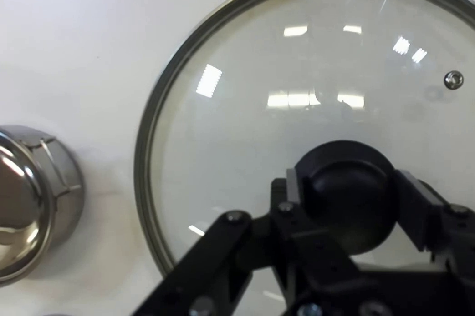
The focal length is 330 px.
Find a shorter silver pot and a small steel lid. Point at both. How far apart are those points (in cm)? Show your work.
Shorter silver pot: pixel (38, 181), depth ≈ 18.4 cm
Small steel lid: pixel (23, 199), depth ≈ 18.5 cm
Difference in the image plane ≈ 1.3 cm
Depth difference = 18.5 − 18.4 = 0.1 cm
Total distance = √(difference in the image plane² + depth difference²) = √(1.3² + 0.1²) = 1.3 cm
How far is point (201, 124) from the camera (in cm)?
21.0
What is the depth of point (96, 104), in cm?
21.6
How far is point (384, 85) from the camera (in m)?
0.198
